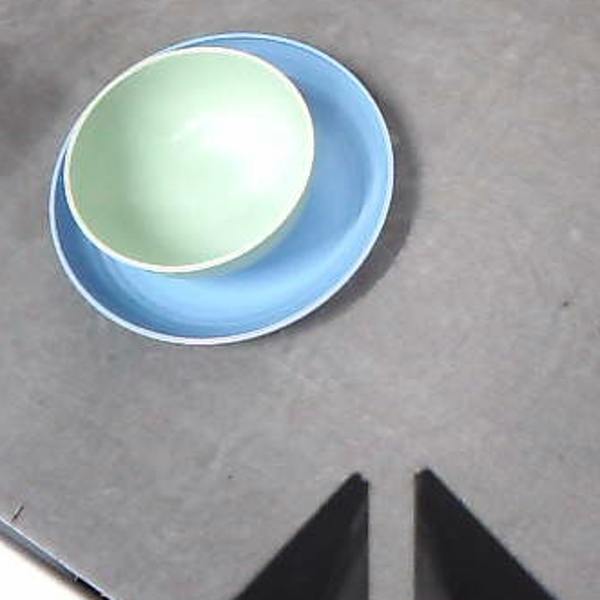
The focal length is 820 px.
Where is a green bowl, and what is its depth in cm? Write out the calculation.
Pixel: (189, 153)
Opposite edges: (66, 160), (312, 160)
Size in the image = 312 - 66 = 246 px
True size ≈ 13.4 cm
Distance = focal length · true size / size in the image = 820 · 13.4 / 246 = 44.7 cm
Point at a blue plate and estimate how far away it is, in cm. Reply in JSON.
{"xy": [241, 305], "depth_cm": 46.1}
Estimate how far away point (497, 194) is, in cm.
47.9
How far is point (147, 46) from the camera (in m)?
0.54
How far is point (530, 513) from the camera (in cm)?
41.5
